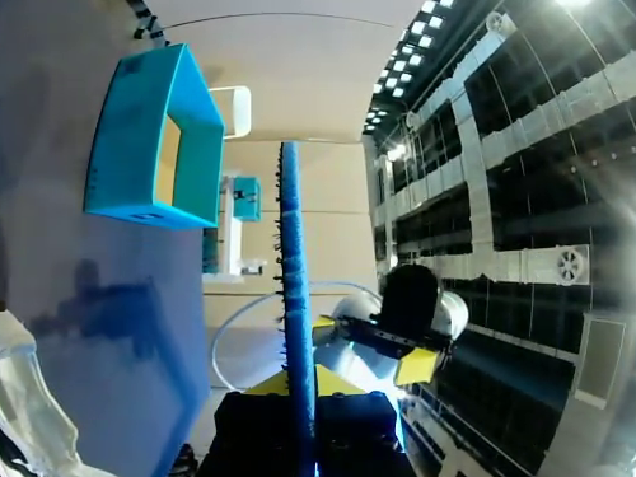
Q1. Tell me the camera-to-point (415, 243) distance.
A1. 5.98 metres

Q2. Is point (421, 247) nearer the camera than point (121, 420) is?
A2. no

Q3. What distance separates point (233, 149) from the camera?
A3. 2.66 metres

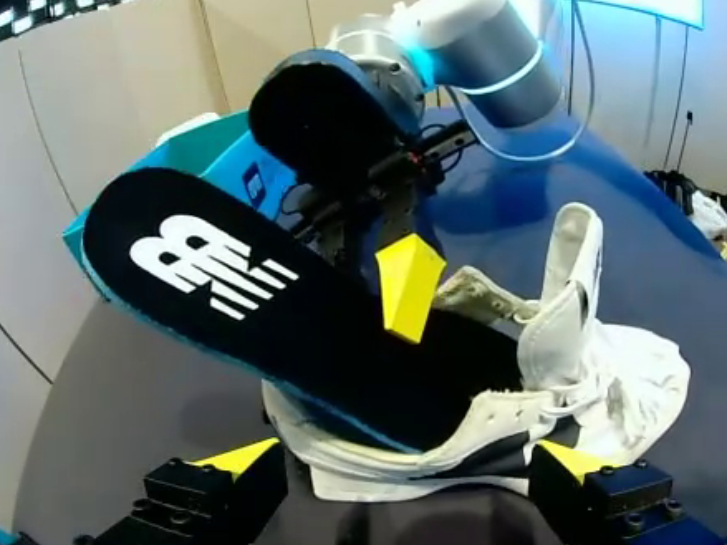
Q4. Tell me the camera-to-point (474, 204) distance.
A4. 0.45 metres

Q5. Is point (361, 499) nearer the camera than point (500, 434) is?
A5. no

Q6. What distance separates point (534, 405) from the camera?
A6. 0.14 metres

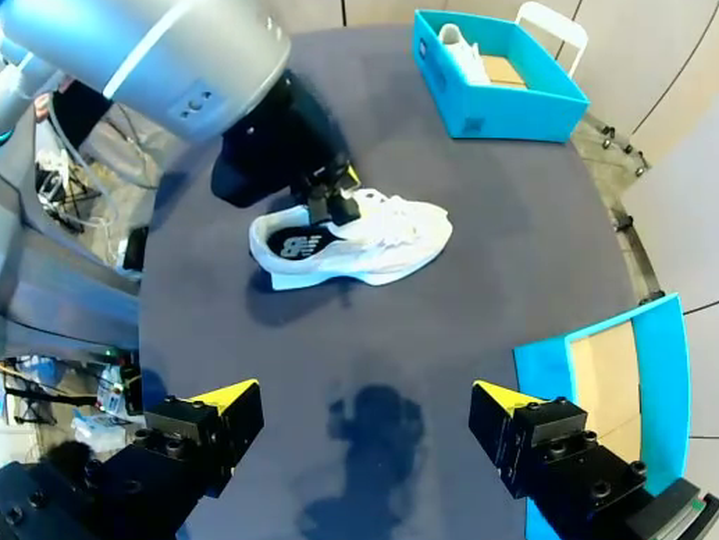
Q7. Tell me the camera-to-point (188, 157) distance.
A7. 0.55 metres

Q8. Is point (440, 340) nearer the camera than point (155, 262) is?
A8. yes

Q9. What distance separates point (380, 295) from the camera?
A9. 0.43 metres

